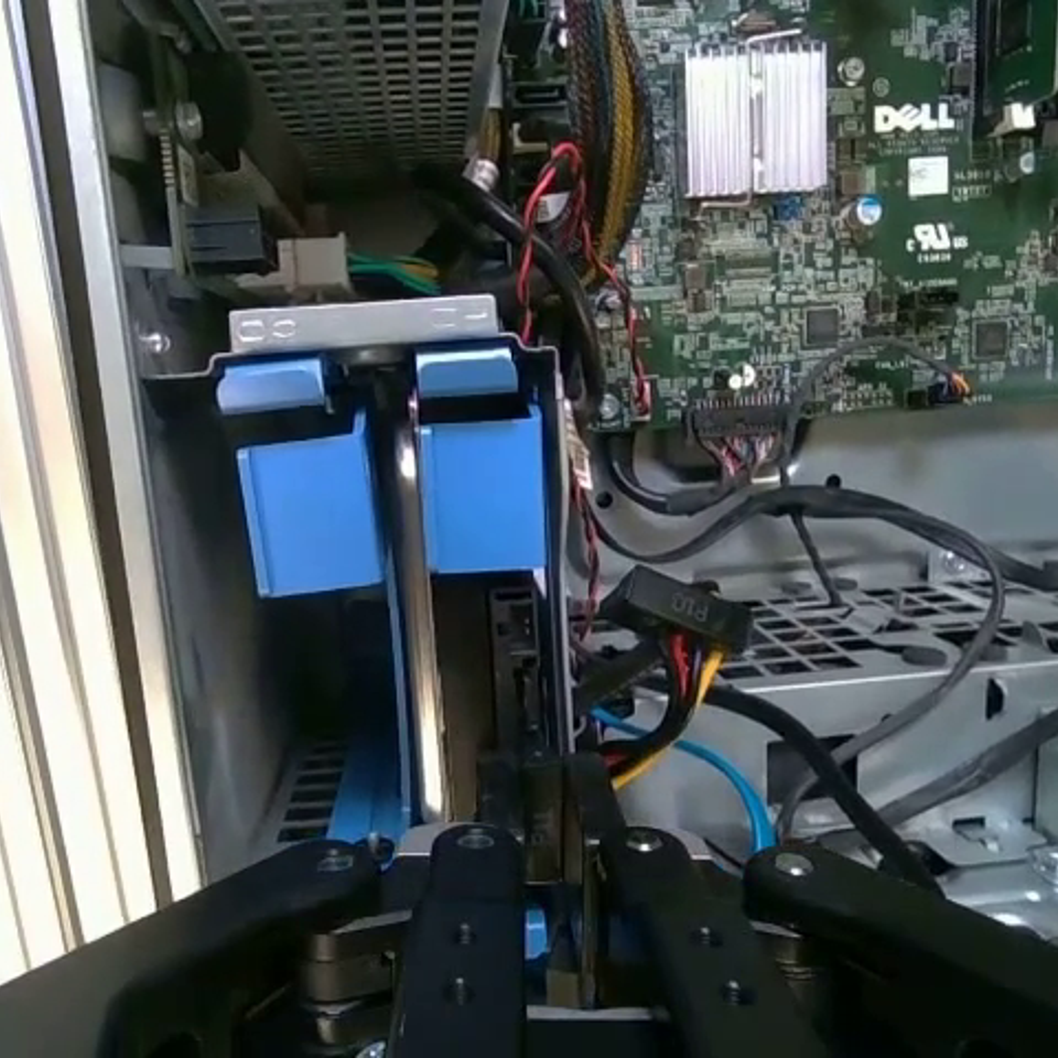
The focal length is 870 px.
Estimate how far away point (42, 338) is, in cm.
29.6
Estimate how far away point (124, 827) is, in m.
0.33
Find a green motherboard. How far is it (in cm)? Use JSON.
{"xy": [871, 241], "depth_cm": 28.1}
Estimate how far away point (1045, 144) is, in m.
0.26
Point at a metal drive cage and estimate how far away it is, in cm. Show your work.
Location: (364, 331)
Edges: (284, 598), (560, 448)
Size in pixels = sqrt((560 - 284)**2 + (598 - 448)**2) = 314 px
Actual size ~ 5.4 cm
Depth = focal length * actual size / size in pixels = 870 * 5.4 / 314 = 15.0 cm
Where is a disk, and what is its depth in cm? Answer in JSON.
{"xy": [519, 684], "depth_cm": 16.4}
